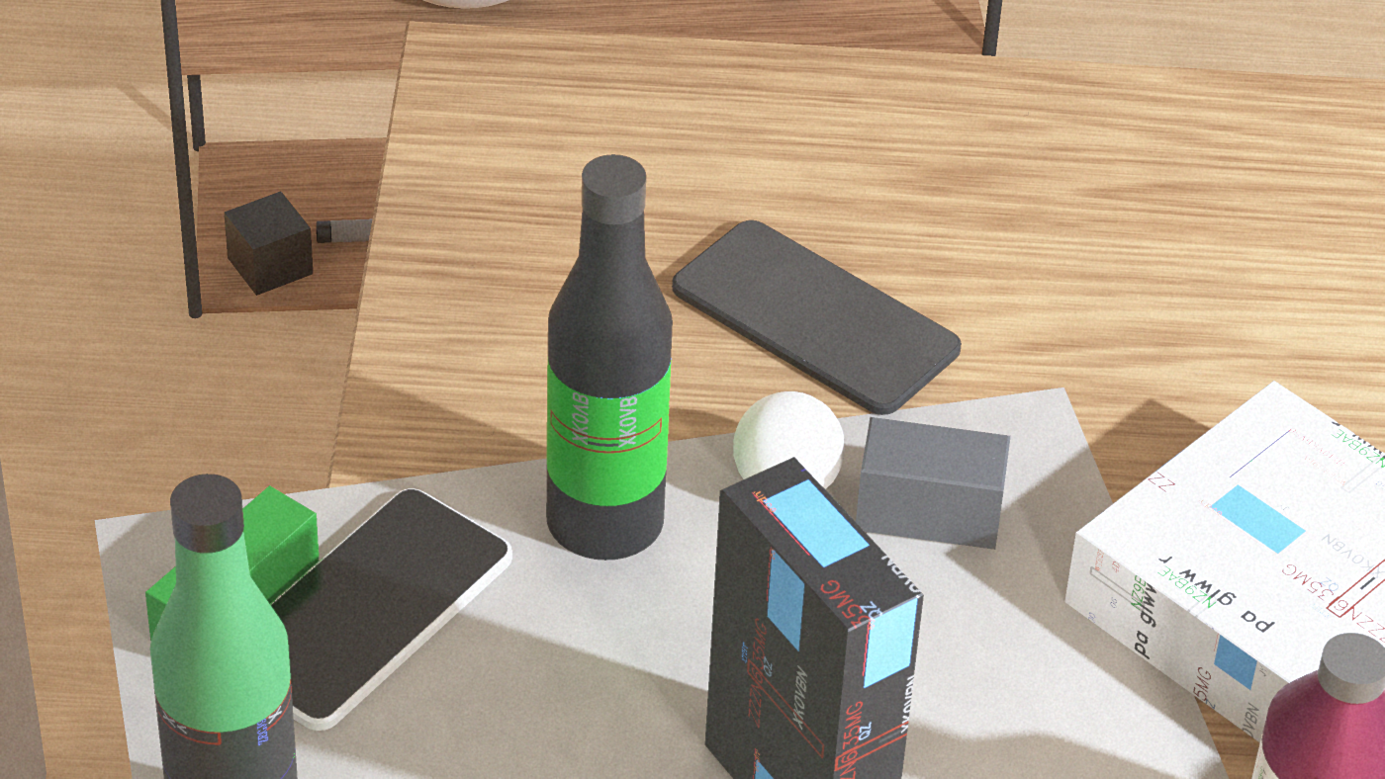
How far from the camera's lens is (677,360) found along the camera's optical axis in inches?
74.40

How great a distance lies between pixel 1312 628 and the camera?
5.574 feet

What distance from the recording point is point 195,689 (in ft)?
5.030

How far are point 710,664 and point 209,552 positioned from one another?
0.908ft

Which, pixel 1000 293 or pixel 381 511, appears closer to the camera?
pixel 381 511

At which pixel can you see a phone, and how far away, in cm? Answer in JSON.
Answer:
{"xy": [817, 316], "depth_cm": 190.5}

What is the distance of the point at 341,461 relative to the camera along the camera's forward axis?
1828mm

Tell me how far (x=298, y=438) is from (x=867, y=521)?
1147mm

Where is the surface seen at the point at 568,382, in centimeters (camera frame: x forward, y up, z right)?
(170.7, 0.4, -6.0)

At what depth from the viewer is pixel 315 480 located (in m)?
2.837

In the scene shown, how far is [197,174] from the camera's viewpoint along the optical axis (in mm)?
3093

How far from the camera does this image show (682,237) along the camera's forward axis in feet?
6.425

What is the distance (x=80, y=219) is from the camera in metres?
3.046

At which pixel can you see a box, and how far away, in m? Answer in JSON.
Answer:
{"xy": [806, 637], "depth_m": 1.557}

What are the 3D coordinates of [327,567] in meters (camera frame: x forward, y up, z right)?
(1.764, -0.089, -0.181)

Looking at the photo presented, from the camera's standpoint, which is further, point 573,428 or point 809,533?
point 573,428

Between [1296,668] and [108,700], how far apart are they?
48.42 inches

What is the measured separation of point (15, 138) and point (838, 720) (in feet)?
5.670

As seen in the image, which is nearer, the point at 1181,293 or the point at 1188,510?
the point at 1188,510
